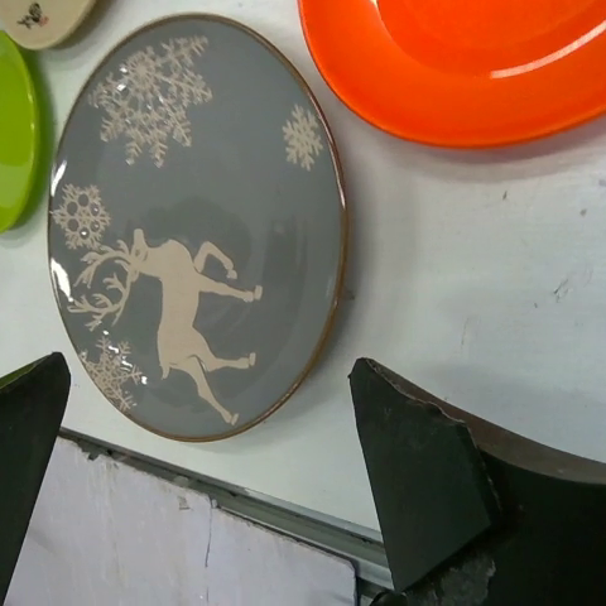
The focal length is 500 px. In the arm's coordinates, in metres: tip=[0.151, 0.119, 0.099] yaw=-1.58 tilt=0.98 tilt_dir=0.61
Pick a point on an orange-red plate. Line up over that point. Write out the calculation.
Orange-red plate: at (441, 72)
Going straight down, the gripper lands at: (350, 327)
Error right in the image ≈ 0.035 m
Error up in the image ≈ 0.097 m
Image right, in the arm's axes = (cos(yaw), sin(yaw)) = (cos(-1.58), sin(-1.58)) = (-0.009, -1.000)
Image up, in the arm's axes = (-sin(yaw), cos(yaw)) = (1.000, -0.009)
Move = error right × image right + error up × image up = 0.035 × (-0.009, -1.000) + 0.097 × (1.000, -0.009) = (0.097, -0.036) m
New position = tip + move = (0.151, 0.119) + (0.097, -0.036) = (0.248, 0.083) m
Distance to move = √(0.097² + (-0.036)²) = 0.103 m
Already lined up (within 0.02 m)? 0.103 ≥ 0.02, so no
